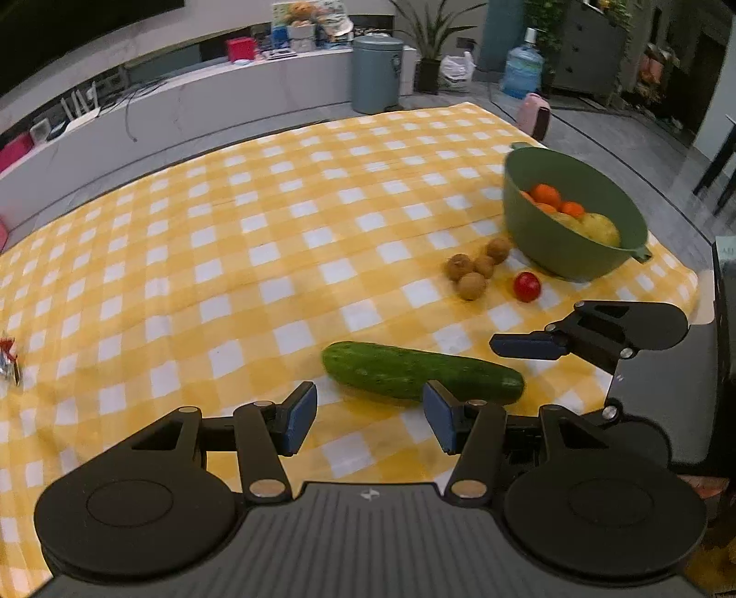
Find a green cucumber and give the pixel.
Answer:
[421, 375]

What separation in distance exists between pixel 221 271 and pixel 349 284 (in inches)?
5.31

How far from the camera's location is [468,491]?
2.37 inches

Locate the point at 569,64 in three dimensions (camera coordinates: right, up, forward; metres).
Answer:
(1.563, 1.913, 1.828)

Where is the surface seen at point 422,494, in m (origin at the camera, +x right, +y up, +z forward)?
(0.010, -0.037, 0.061)

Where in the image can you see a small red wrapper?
(6, 347)

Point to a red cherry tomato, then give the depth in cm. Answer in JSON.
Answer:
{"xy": [527, 286], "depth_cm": 31.4}

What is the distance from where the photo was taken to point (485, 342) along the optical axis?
29.7 cm

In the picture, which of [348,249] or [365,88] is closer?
[348,249]

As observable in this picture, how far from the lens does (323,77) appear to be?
4.686ft

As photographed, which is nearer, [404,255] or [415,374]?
[415,374]

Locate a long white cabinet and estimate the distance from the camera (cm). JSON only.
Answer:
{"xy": [230, 101], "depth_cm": 130.7}

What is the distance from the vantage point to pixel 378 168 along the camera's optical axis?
0.46 m

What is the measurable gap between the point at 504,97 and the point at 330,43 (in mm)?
1225

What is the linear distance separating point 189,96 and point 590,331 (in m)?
1.69

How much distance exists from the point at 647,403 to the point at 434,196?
1.190ft

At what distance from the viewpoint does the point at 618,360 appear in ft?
0.48

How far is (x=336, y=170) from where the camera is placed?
0.45m

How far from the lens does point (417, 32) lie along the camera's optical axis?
4.941 ft

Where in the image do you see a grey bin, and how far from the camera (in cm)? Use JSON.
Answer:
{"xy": [377, 74], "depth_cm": 133.1}

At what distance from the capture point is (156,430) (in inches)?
3.08

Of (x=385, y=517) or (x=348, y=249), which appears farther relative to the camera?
(x=348, y=249)

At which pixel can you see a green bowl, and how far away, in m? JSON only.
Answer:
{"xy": [552, 244], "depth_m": 0.306}
